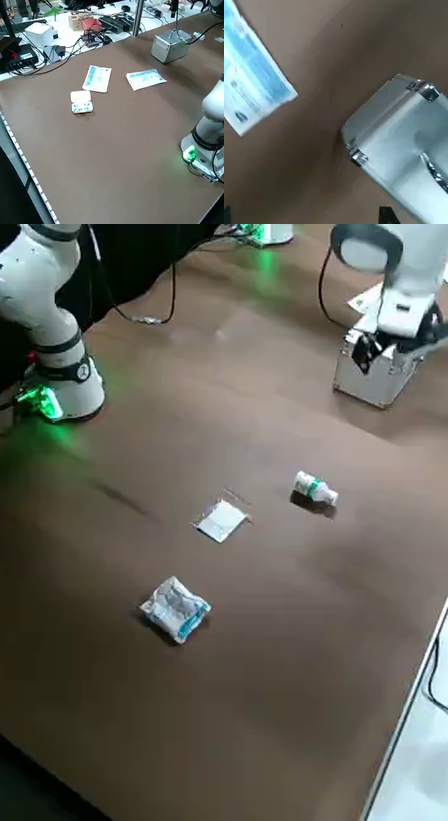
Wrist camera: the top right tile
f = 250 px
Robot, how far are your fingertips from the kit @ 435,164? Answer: 280 millimeters
